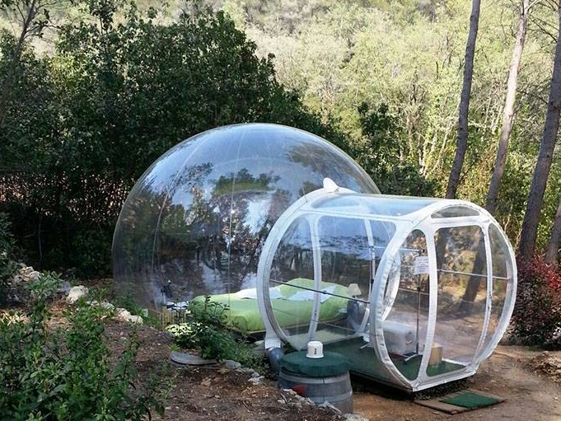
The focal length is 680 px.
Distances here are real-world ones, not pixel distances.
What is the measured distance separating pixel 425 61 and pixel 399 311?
1755 cm

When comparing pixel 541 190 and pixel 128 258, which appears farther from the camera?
pixel 541 190

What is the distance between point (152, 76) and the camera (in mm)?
11091

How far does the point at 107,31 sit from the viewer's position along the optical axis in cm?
1127

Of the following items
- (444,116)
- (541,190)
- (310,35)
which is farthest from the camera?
(310,35)

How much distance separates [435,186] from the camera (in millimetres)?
13901

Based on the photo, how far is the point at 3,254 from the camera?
6.61m

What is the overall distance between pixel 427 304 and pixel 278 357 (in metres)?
1.43

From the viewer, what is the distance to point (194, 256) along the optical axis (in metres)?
6.69

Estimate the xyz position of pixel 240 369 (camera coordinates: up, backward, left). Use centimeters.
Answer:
(-129, -546, 33)

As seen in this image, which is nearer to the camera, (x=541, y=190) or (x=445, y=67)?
(x=541, y=190)

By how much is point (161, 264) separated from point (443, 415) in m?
3.07

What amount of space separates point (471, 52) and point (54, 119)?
7.42 m

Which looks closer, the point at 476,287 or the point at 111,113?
the point at 476,287

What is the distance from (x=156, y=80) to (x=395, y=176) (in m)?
4.54

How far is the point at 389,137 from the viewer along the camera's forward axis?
13.5 meters

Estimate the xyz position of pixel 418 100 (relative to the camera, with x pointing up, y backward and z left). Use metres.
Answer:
(3.41, -20.95, -4.25)

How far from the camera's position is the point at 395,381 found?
6.11 m

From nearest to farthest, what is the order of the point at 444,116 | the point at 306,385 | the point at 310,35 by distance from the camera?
1. the point at 306,385
2. the point at 444,116
3. the point at 310,35

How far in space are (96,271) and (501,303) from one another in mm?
6759

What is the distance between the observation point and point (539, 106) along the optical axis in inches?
830

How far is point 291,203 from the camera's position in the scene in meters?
6.76

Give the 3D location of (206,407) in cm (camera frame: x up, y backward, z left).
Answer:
(-133, -455, 50)
